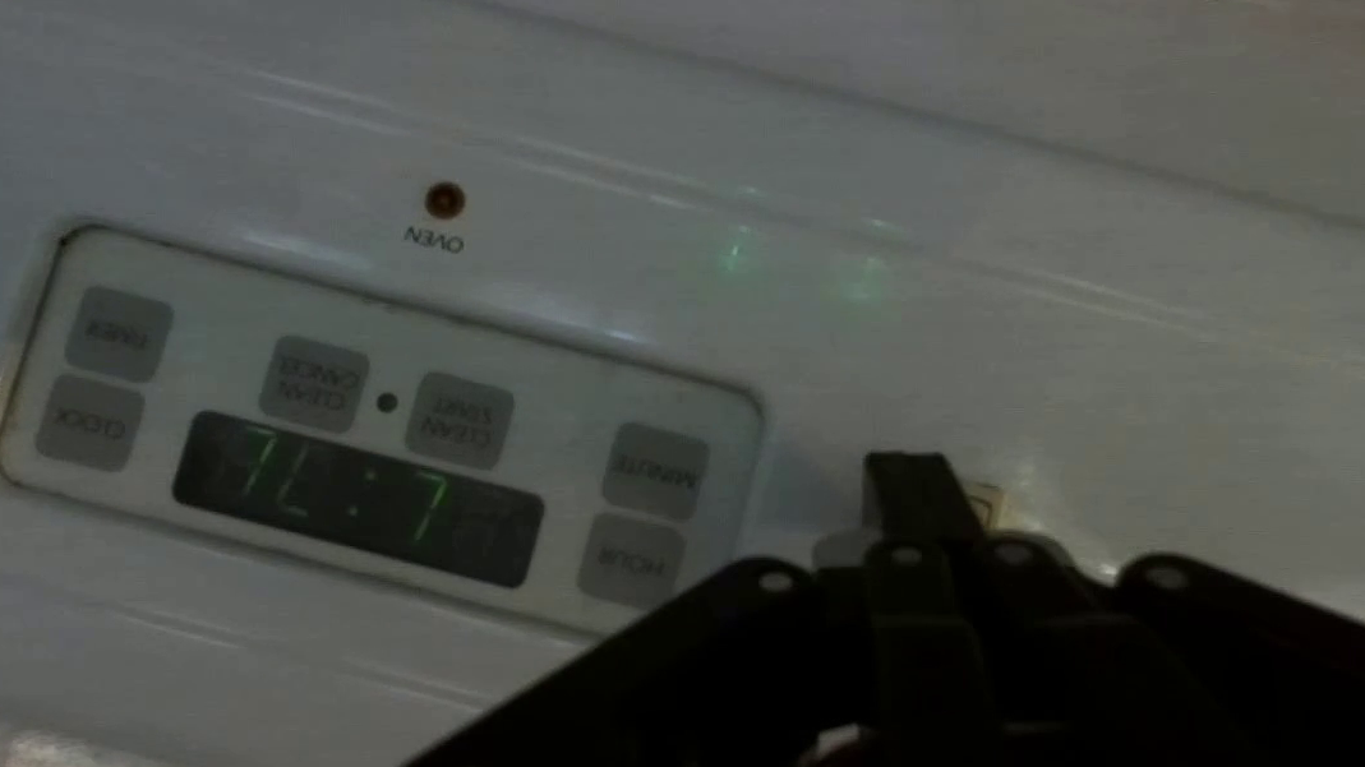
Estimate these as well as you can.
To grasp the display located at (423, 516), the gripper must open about 1.8 centimeters.
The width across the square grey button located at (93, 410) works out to 1.8 centimeters.
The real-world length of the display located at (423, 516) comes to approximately 7.1 centimeters.
